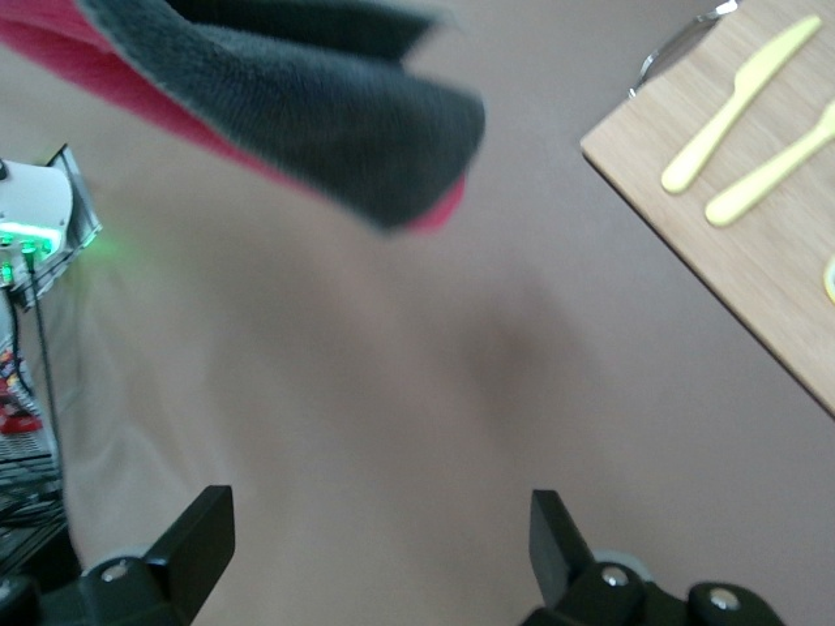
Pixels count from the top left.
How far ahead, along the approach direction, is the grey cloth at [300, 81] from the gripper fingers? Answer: Approx. 0.038 m.
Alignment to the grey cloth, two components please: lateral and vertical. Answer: Approximately 0.033 m to the left and 0.142 m up.
